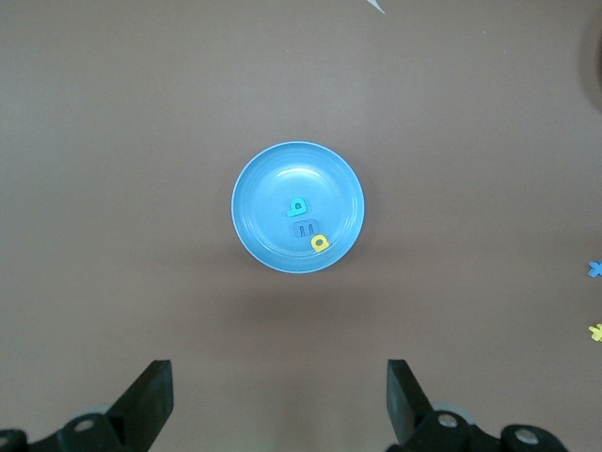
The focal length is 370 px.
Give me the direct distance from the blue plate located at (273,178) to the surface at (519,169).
14.8 inches
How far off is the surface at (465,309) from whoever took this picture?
23.3 inches
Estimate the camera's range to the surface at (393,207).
22.2 inches
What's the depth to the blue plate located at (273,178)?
21.7 inches
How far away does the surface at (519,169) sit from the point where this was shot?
21.8 inches
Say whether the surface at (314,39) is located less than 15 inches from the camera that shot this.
no
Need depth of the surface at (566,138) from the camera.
21.5 inches
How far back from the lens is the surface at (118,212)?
22.3 inches
